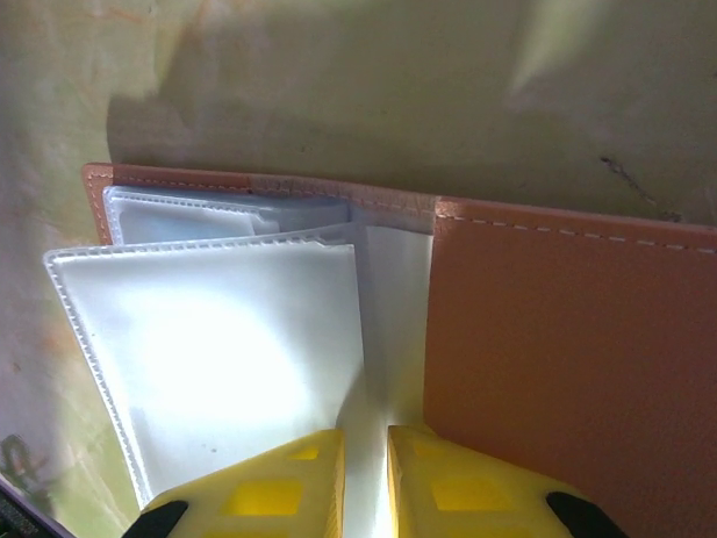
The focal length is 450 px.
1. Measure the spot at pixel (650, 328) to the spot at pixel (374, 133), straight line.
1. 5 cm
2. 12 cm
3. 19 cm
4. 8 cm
1
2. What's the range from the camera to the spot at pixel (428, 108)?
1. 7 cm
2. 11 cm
1
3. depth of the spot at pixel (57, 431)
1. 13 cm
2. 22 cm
2
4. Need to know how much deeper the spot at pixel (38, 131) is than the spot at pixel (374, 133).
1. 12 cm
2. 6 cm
2
